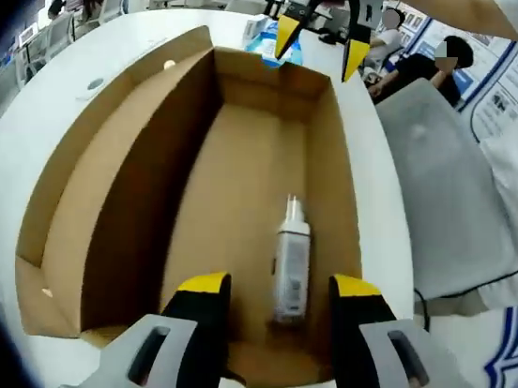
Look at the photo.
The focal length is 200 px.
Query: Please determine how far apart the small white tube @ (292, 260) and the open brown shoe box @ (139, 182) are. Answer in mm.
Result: 132 mm.
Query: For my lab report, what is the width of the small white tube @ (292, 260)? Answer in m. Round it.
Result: 0.03 m.
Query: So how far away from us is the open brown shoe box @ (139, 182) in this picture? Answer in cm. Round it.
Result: 12 cm.
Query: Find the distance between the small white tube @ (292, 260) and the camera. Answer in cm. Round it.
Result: 15 cm.
